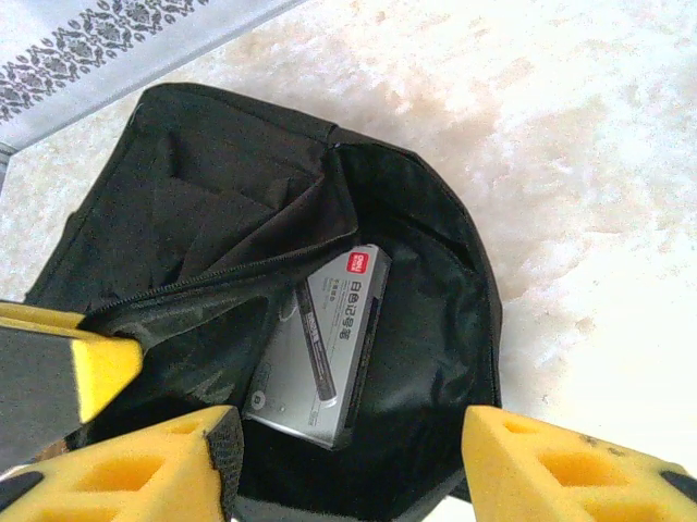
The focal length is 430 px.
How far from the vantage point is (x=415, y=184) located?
0.995 feet

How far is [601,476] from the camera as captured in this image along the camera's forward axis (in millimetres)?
67

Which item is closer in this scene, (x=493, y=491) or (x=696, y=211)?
(x=493, y=491)

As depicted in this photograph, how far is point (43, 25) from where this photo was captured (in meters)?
0.580

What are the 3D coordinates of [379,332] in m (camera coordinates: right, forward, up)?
(0.024, 0.336, -0.052)

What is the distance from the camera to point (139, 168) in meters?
0.405

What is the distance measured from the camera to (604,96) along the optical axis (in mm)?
335

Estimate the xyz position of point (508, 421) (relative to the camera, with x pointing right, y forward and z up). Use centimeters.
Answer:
(3.0, 8.1, -3.0)

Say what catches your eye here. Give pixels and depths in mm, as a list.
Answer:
- bag (436, 326): 322 mm
- grey box (327, 370): 313 mm
- black pen (316, 337): 323 mm

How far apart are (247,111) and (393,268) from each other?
0.179 metres

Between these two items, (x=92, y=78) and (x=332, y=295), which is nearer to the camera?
(x=332, y=295)

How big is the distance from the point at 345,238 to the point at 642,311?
0.204 m

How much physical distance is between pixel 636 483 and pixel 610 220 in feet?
0.970

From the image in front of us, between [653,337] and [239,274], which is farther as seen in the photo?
[653,337]

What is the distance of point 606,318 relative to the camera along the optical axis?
291 mm

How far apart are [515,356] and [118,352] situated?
0.837 feet

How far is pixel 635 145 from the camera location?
0.315m

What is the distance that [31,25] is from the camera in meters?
0.581
